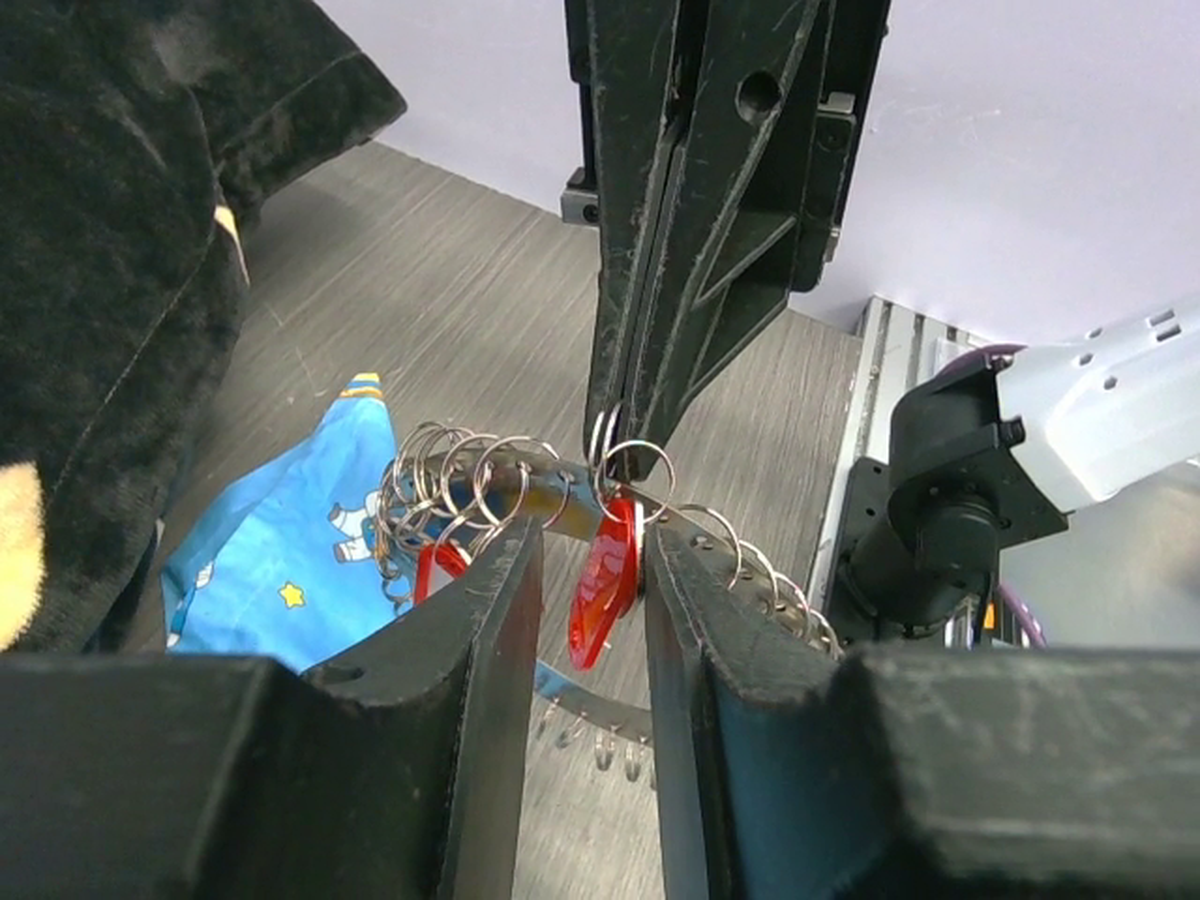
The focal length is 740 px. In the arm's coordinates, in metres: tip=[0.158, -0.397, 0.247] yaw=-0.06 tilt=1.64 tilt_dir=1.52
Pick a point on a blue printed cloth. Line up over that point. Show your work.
Blue printed cloth: at (272, 576)
Spot straight below the gripper: (577, 575)
Error right in the picture ~ -0.116 m
Error up in the picture ~ 0.100 m
Picture right, in the arm's axes = (cos(yaw), sin(yaw)) = (cos(-0.06), sin(-0.06)) = (0.998, -0.060)
Picture up, in the arm's axes = (-sin(yaw), cos(yaw)) = (0.060, 0.998)
Move = error right * picture right + error up * picture up = -0.116 * (0.998, -0.060) + 0.100 * (0.060, 0.998) = (-0.110, 0.107) m
Goal = tip + move = (0.158, -0.397) + (-0.110, 0.107) = (0.048, -0.290) m
Length of the move = sqrt((-0.110)**2 + 0.107**2) = 0.153 m
Lined up already (within 0.02 m)? 0.153 >= 0.02, so no
